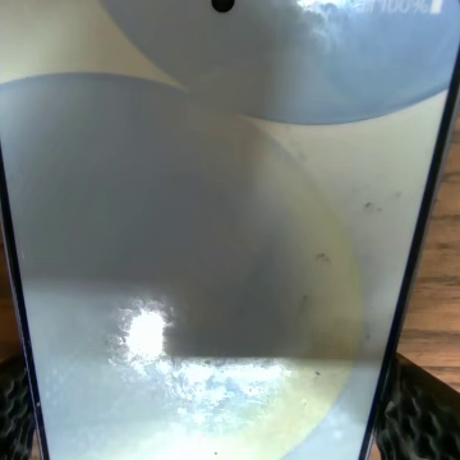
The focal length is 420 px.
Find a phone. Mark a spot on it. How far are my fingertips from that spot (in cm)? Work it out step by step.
Where the fingertips would meet: pixel (186, 377), depth ≈ 9.5 cm
Phone: pixel (219, 129), depth ≈ 6.4 cm
Forward = object depth - fingertip depth = 6.4 - 9.5 = -3.1 cm
Right of the fingertips ≈ 0.5 cm
Down from the fingertips ≈ -4.9 cm
Distance = √(forward² + right² + down²) = √((-3.1)² + 0.5² + (-4.9)²) = 5.8 cm
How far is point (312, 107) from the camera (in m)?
0.06
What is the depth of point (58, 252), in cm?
7.3
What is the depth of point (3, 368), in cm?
8.2
